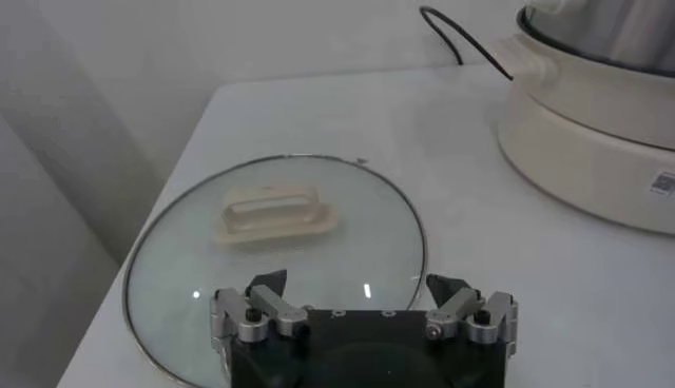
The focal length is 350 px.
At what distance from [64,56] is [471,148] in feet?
2.174

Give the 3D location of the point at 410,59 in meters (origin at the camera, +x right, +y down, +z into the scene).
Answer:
(0.131, -0.250, 0.636)

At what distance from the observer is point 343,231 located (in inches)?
13.44

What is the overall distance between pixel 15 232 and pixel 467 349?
2.188ft

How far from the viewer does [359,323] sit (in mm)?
156

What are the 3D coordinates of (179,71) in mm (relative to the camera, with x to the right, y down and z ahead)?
(-282, -220, 610)

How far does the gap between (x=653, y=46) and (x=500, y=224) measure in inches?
7.06

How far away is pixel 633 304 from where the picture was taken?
0.901 feet

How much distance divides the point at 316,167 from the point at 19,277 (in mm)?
498

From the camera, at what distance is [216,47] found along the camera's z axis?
593mm

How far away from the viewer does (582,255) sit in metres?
0.312

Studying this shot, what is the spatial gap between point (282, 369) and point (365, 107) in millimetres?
467

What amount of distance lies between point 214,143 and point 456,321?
42.6 centimetres

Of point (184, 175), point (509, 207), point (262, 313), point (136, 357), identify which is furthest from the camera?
point (184, 175)

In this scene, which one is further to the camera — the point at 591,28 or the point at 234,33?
the point at 234,33

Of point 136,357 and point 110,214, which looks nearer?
point 136,357

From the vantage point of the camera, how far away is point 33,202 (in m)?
0.560

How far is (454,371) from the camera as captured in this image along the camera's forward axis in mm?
128

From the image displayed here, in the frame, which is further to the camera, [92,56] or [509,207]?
[92,56]

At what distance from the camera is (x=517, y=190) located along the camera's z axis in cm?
38.2

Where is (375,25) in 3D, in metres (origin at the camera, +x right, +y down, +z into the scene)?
(0.063, -0.291, 0.592)

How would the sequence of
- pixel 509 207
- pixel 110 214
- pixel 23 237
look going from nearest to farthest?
pixel 509 207 < pixel 23 237 < pixel 110 214

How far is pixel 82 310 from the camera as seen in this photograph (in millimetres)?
641
